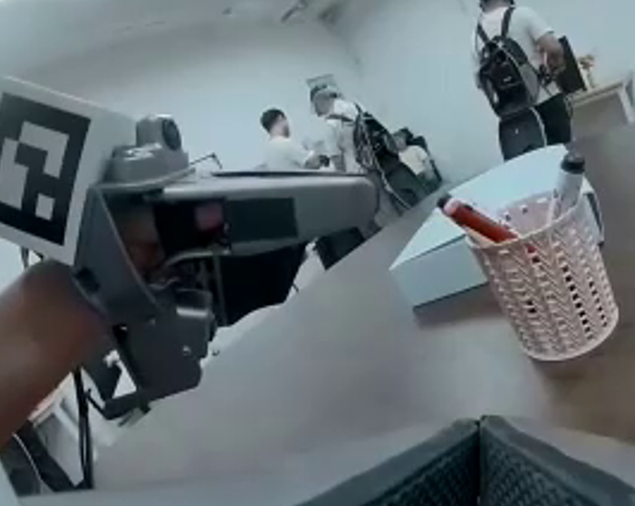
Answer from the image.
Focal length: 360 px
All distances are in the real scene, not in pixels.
Distance (the spot at pixel (x=633, y=25), the spot at pixel (x=457, y=163)) = 260 cm
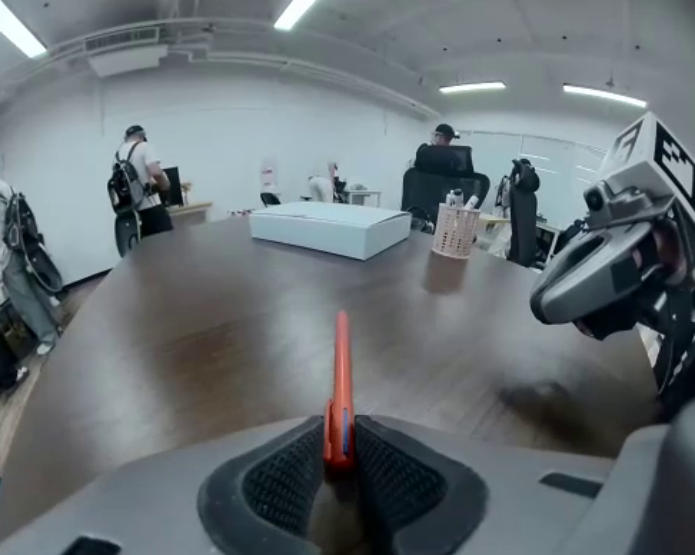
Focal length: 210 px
Distance (the spot at pixel (x=526, y=239), the spot at pixel (x=521, y=246)) = 13 cm
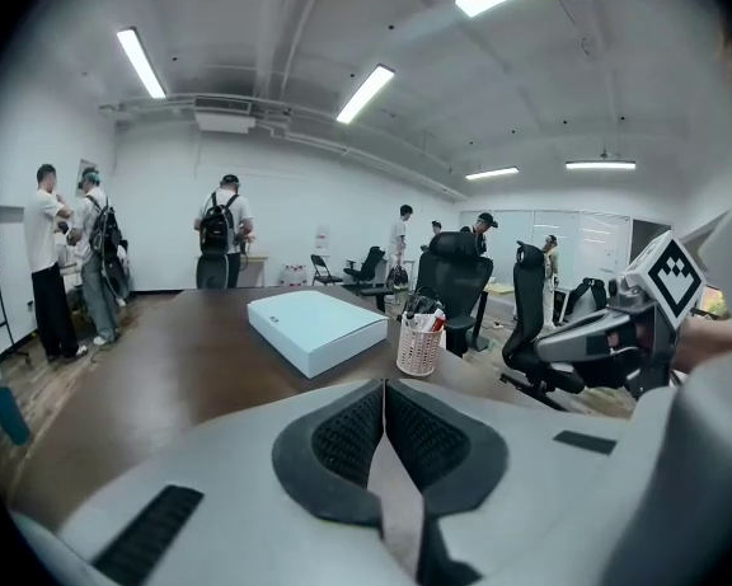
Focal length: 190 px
Distance (the spot at pixel (x=477, y=141), the spot at pixel (x=359, y=195)) = 309 cm
